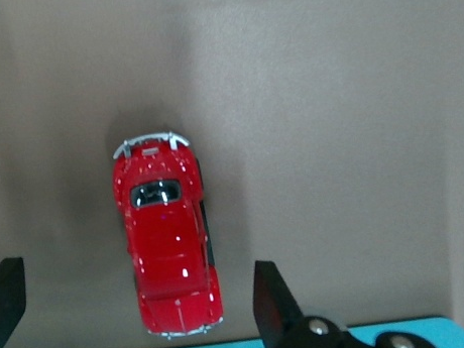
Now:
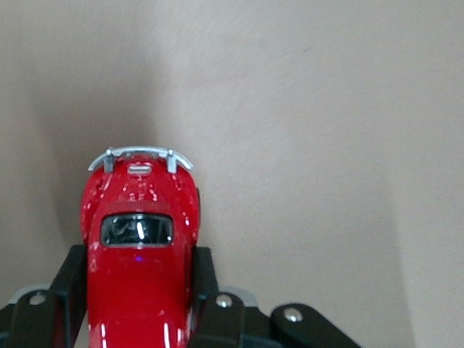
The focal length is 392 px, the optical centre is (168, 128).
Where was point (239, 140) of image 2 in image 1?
[290, 64]
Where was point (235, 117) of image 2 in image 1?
[289, 39]
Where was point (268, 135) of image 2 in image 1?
[320, 61]
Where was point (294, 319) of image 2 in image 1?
on the gripper
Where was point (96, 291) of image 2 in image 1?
moved
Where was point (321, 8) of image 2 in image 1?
out of view
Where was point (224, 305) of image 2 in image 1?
on the gripper
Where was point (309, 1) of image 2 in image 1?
out of view
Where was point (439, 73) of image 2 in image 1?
out of view
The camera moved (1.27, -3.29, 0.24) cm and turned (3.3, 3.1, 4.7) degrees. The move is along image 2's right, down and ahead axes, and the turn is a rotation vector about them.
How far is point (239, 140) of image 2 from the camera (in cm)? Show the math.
In image 1: (290, 64)
Lens distortion: small
Without the rotation = (290, 64) rotated by (-3.3, -3.1, -4.7) degrees = (262, 79)
Disparity in y = 79 − 140 = -61 px
Pixels from centre = 79 − 128 = -49 px
Depth = (focal length × move down − pixels from centre × move ahead) / disparity = (392 × (-3.29) − (-49) × 0.24) / (-61) = (-1289.68 − (-11.76)) / (-61) = -1277.92 / (-61) = 20.9 cm
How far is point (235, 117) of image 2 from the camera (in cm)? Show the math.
In image 1: (289, 39)
Lens distortion: small
Without the rotation = (289, 39) rotated by (-3.3, -3.1, -4.7) degrees = (258, 55)
Disparity in y = 55 − 117 = -62 px
Pixels from centre = 55 − 128 = -73 px
Depth = (focal length × move down − pixels from centre × move ahead) / disparity = (392 × (-3.29) − (-73) × 0.24) / (-62) = (-1289.68 − (-17.52)) / (-62) = -1272.16 / (-62) = 20.5 cm
